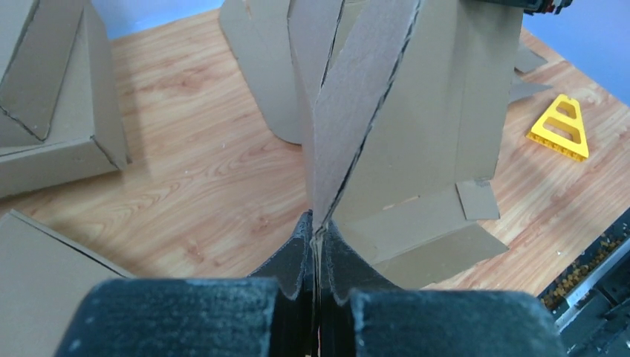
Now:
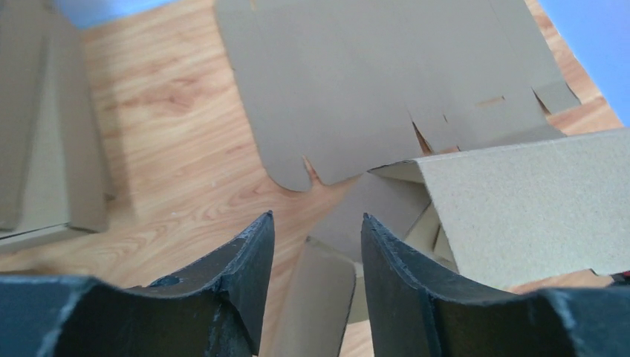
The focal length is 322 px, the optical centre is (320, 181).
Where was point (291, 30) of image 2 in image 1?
[284, 29]
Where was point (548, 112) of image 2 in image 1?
[521, 73]
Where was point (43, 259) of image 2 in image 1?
[60, 218]
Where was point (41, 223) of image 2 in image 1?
[69, 136]
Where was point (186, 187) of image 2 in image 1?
[198, 149]
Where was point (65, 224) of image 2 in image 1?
[91, 137]
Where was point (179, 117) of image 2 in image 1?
[190, 96]
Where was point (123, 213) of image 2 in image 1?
[139, 174]
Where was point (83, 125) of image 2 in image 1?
[108, 82]
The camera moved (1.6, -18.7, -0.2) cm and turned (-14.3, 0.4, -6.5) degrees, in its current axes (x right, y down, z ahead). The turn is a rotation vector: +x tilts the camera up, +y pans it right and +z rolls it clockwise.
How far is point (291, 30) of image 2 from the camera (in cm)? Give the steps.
Match in image 1: (284, 29)
Lens distortion: small
Without the rotation = (284, 29) rotated by (14.3, -0.4, 6.5) degrees = (301, -89)
Parallax in y = -89 - 30 = -119 px
Pixels from centre = -89 - 181 = -270 px
Depth = (focal length · move down - pixels from centre · move ahead) / parallax = (322 · (-18.7) - (-270) · (-0.2)) / (-119) = (-6021.4 - 54) / (-119) = -6075.4 / (-119) = 51.1 cm
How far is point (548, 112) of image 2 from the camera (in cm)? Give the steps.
Match in image 1: (521, 73)
Lens distortion: small
Without the rotation = (521, 73) rotated by (14.3, -0.4, 6.5) degrees = (558, 2)
Parallax in y = 2 - 112 = -110 px
Pixels from centre = 2 - 181 = -179 px
Depth = (focal length · move down - pixels from centre · move ahead) / parallax = (322 · (-18.7) - (-179) · (-0.2)) / (-110) = (-6021.4 - 35.8) / (-110) = -6057.2 / (-110) = 55.1 cm
